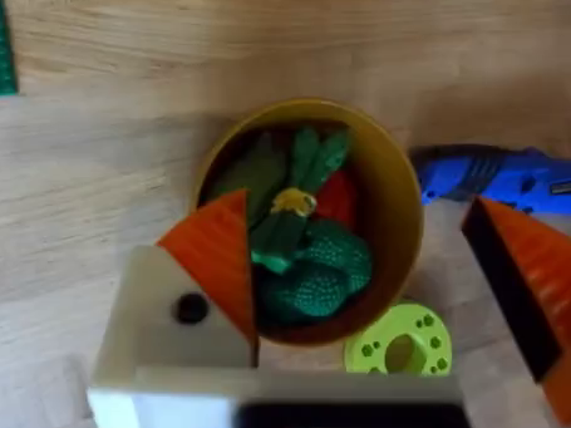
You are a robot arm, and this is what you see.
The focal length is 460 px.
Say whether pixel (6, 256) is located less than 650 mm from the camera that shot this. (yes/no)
yes
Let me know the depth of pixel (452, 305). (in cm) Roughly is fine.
approx. 40 cm
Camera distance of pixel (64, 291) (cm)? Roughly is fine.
approx. 30 cm
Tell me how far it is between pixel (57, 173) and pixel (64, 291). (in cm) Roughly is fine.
approx. 8 cm
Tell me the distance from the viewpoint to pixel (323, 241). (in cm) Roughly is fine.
approx. 27 cm
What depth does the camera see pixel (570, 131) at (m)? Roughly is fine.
approx. 0.46 m
